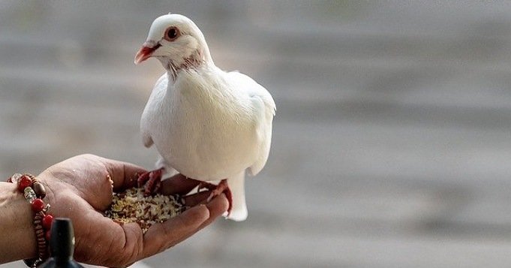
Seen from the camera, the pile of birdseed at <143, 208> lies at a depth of 35 inches.
